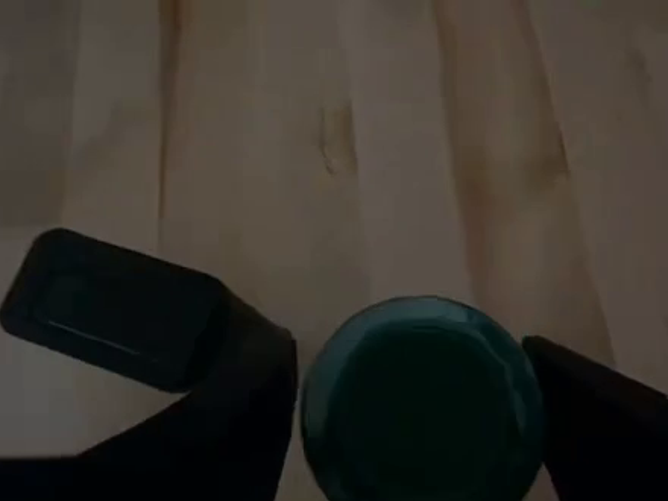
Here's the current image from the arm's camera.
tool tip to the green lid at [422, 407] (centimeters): 2.1
